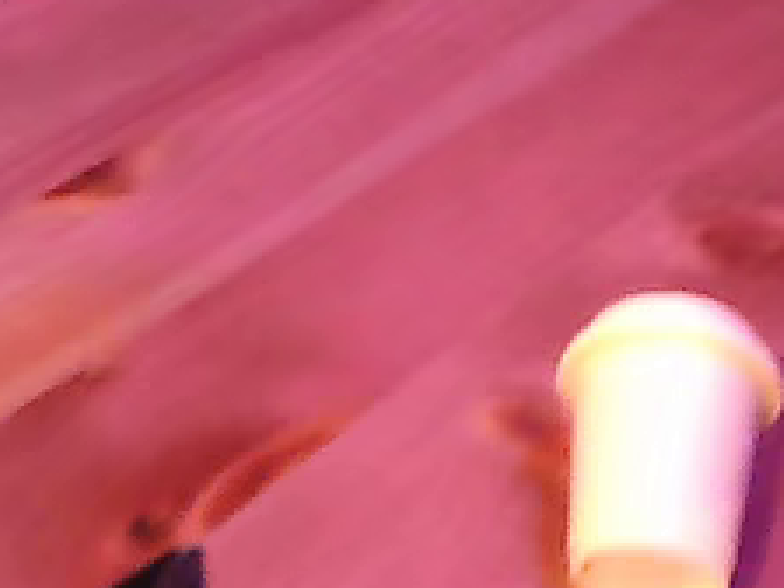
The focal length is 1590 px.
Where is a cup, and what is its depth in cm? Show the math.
Pixel: (670, 383)
Edge pixels: (575, 432), (747, 483)
Size in pixels = sqrt((747 - 575)^2 + (483 - 432)^2) = 179 px
Actual size: about 2.8 cm
Distance = focal length * actual size / size in pixels = 1590 * 2.8 / 179 = 24.9 cm
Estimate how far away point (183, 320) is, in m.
0.302
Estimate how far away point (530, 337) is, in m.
0.301
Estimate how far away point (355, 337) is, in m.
0.300
